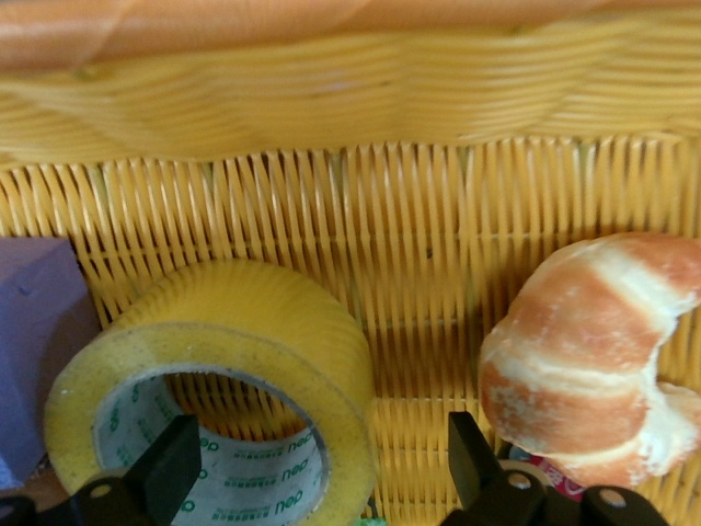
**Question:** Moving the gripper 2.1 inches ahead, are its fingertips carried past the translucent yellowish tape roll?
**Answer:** yes

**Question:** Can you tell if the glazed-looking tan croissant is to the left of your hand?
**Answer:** no

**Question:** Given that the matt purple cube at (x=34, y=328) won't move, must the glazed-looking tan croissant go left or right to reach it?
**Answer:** left

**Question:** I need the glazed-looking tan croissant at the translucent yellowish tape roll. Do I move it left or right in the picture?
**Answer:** left

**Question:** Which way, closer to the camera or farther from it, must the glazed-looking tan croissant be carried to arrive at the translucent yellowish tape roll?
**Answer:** farther

